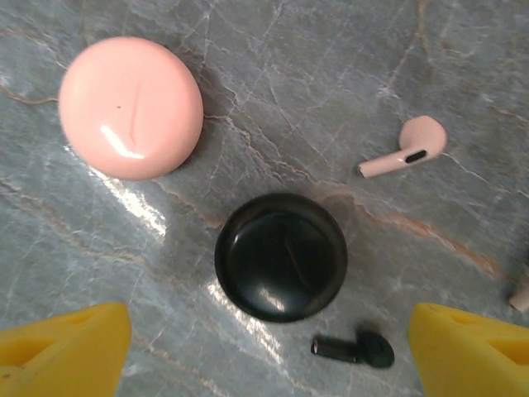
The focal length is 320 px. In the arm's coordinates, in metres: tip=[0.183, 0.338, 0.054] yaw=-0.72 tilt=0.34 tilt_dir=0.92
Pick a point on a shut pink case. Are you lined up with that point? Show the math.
Shut pink case: pixel (131, 108)
Spot straight below the gripper: (270, 285)
Gap right in the picture ≈ -0.046 m
Gap up in the picture ≈ 0.063 m
Picture right, in the arm's axes = (cos(yaw), sin(yaw)) = (cos(-0.72), sin(-0.72)) = (0.752, -0.659)
Picture up, in the arm's axes = (-sin(yaw), cos(yaw)) = (0.659, 0.752)
Move = gap right × picture right + gap up × picture up = -0.046 × (0.752, -0.659) + 0.063 × (0.659, 0.752) = (0.007, 0.078) m
New position = tip + move = (0.183, 0.338) + (0.007, 0.078) = (0.190, 0.416) m
Length of the move = √(0.007² + 0.078²) = 0.078 m
Lined up (within 0.02 m)? 0.078 ≥ 0.02, so no
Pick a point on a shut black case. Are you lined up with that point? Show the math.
Shut black case: pixel (281, 256)
Spot straight below the gripper: (270, 285)
Gap right in the picture ≈ 0.004 m
Gap up in the picture ≈ 0.011 m
Picture right, in the arm's axes = (cos(yaw), sin(yaw)) = (cos(-0.72), sin(-0.72)) = (0.752, -0.659)
Picture up, in the arm's axes = (-sin(yaw), cos(yaw)) = (0.659, 0.752)
Move = gap right × picture right + gap up × picture up = 0.004 × (0.752, -0.659) + 0.011 × (0.659, 0.752) = (0.010, 0.006) m
New position = tip + move = (0.183, 0.338) + (0.010, 0.006) = (0.193, 0.344) m
Length of the move = √(0.010² + 0.006²) = 0.012 m
Lined up (within 0.02 m)? 0.012 < 0.02, so yes
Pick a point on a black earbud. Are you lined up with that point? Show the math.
Black earbud: pixel (354, 349)
Spot straight below the gripper: (270, 285)
Gap right in the picture ≈ 0.035 m
Gap up in the picture ≈ -0.034 m
Picture right, in the arm's axes = (cos(yaw), sin(yaw)) = (cos(-0.72), sin(-0.72)) = (0.752, -0.659)
Picture up, in the arm's axes = (-sin(yaw), cos(yaw)) = (0.659, 0.752)
Move = gap right × picture right + gap up × picture up = 0.035 × (0.752, -0.659) + (-0.034) × (0.659, 0.752) = (0.004, -0.049) m
New position = tip + move = (0.183, 0.338) + (0.004, -0.049) = (0.187, 0.289) m
Length of the move = √(0.004² + (-0.049)²) = 0.049 m
Lined up (within 0.02 m)? 0.049 ≥ 0.02, so no
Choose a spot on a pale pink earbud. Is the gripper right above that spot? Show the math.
Pale pink earbud: pixel (405, 148)
Spot straight below the gripper: (270, 285)
Gap right in the picture ≈ 0.051 m
Gap up in the picture ≈ 0.050 m
Picture right, in the arm's axes = (cos(yaw), sin(yaw)) = (cos(-0.72), sin(-0.72)) = (0.752, -0.659)
Picture up, in the arm's axes = (-sin(yaw), cos(yaw)) = (0.659, 0.752)
Move = gap right × picture right + gap up × picture up = 0.051 × (0.752, -0.659) + 0.050 × (0.659, 0.752) = (0.071, 0.004) m
New position = tip + move = (0.183, 0.338) + (0.071, 0.004) = (0.254, 0.342) m
Length of the move = √(0.071² + 0.004²) = 0.071 m
Lined up (within 0.02 m)? 0.071 ≥ 0.02, so no
